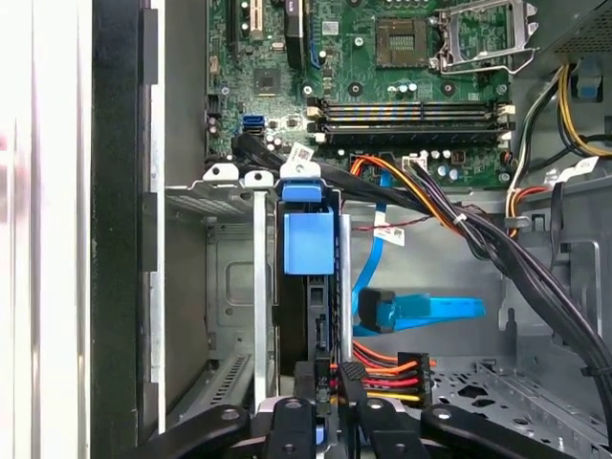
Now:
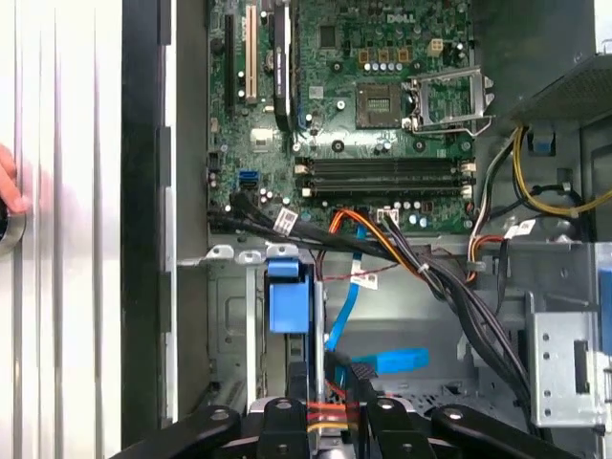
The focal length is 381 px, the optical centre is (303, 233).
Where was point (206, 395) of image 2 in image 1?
[203, 373]
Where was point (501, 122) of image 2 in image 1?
[542, 60]
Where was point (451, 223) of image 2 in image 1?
[485, 176]
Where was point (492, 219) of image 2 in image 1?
[531, 173]
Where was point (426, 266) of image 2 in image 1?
[463, 216]
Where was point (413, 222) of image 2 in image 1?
[442, 174]
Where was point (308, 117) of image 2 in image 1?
[322, 53]
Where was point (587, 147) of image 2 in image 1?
out of view
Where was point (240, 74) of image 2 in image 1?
[244, 4]
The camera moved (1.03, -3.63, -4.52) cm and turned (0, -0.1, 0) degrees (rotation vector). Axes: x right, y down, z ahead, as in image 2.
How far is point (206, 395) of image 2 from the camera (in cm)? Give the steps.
Match in image 1: (203, 373)
Lens distortion: small
Without the rotation = (203, 373) rotated by (0, 0.1, 0) degrees = (204, 373)
Parallax in y = 373 - 395 = -22 px
Pixels from centre = 373 - 233 = 140 px
Depth = (focal length * move down - pixels from centre * move ahead) / parallax = (381 * (-3.63) - 140 * (-4.52)) / (-22) = (-1383.03 - (-632.8)) / (-22) = -750.23 / (-22) = 34.1 cm
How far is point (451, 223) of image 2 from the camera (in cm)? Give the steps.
Match in image 1: (485, 176)
Lens distortion: small
Without the rotation = (485, 176) rotated by (0, 0.1, 0) degrees = (486, 176)
Parallax in y = 176 - 223 = -47 px
Pixels from centre = 176 - 233 = -57 px
Depth = (focal length * move down - pixels from centre * move ahead) / parallax = (381 * (-3.63) - (-57) * (-4.52)) / (-47) = (-1383.03 - 257.64) / (-47) = -1640.67 / (-47) = 34.9 cm
